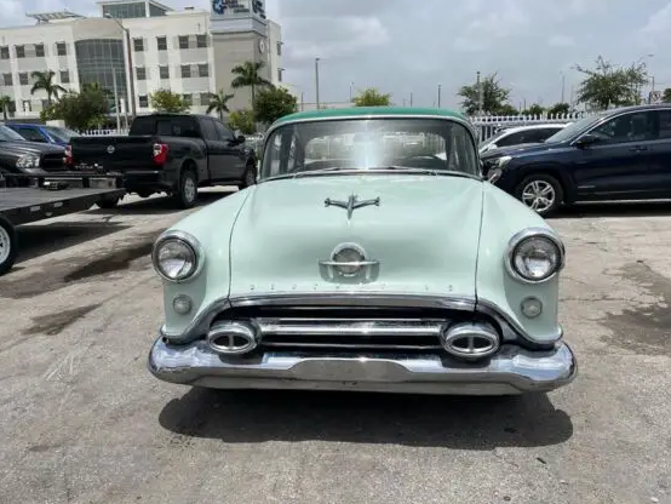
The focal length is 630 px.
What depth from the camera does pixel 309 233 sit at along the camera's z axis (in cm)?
320

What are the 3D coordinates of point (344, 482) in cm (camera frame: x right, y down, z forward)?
(4, 106, 291)

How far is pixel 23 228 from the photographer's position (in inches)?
430

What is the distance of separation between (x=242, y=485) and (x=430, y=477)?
0.87 m

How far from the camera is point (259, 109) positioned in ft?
209

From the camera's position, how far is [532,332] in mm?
3079

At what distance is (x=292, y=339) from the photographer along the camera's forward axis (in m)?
3.08

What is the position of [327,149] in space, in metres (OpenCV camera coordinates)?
(-0.06, -0.75, 4.63)

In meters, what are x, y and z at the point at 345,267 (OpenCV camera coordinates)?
(0.05, 0.07, 3.07)

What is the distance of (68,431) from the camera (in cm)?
344

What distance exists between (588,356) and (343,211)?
222 centimetres

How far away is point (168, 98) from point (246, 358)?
66.1m

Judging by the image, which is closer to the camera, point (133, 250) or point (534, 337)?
point (534, 337)

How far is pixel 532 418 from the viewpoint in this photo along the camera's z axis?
350 centimetres

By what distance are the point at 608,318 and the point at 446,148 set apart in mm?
2079

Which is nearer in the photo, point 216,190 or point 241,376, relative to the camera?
point 241,376

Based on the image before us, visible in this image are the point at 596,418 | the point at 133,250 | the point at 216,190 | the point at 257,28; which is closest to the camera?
the point at 596,418

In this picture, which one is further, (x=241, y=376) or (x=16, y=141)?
(x=16, y=141)

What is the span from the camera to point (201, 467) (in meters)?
3.07

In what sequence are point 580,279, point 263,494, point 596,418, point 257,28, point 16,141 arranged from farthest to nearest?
1. point 257,28
2. point 16,141
3. point 580,279
4. point 596,418
5. point 263,494

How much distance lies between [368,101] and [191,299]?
62564mm

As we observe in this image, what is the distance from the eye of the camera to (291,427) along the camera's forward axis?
3429mm

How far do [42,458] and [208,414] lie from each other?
88 cm
